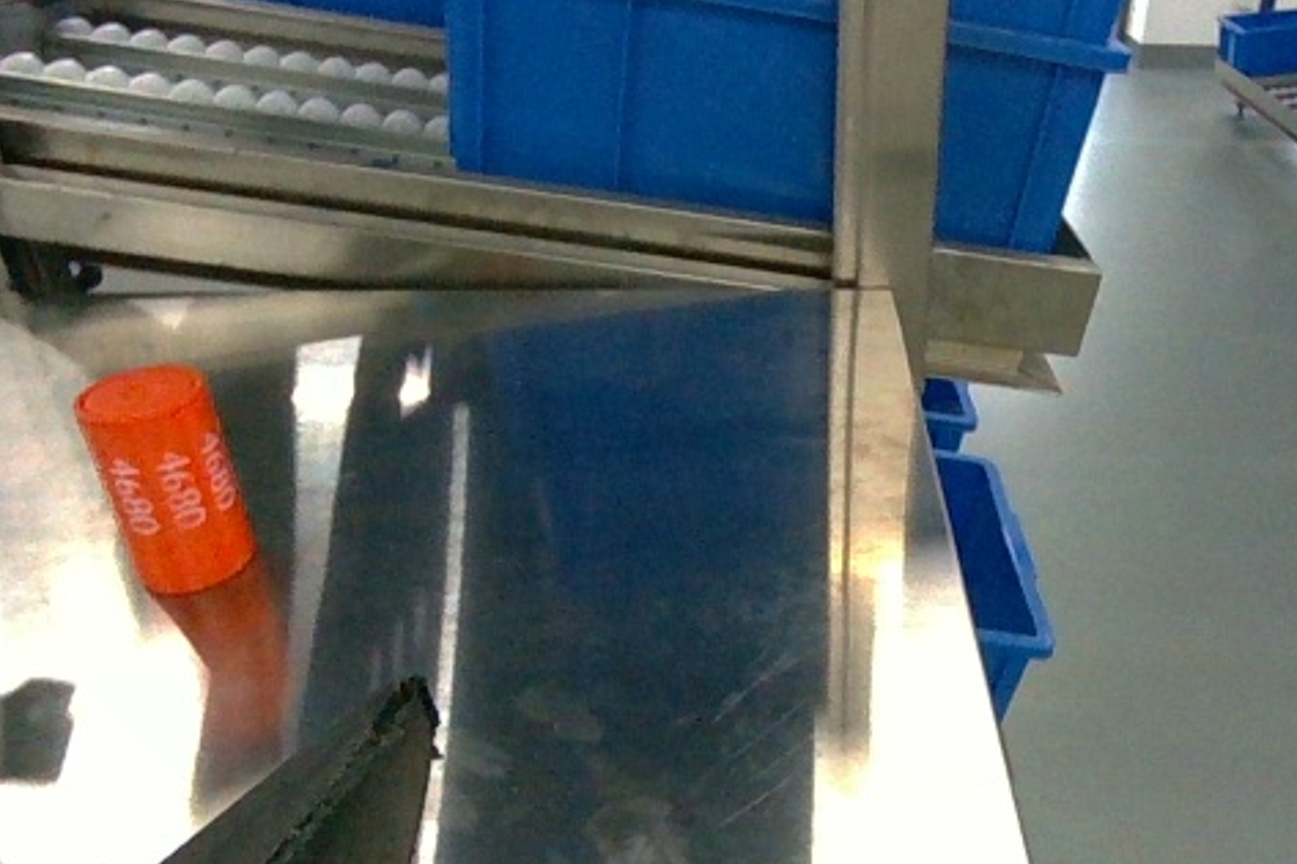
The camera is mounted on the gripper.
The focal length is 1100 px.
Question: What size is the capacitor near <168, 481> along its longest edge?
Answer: 9.3 cm

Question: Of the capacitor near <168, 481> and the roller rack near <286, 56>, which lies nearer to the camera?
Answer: The capacitor

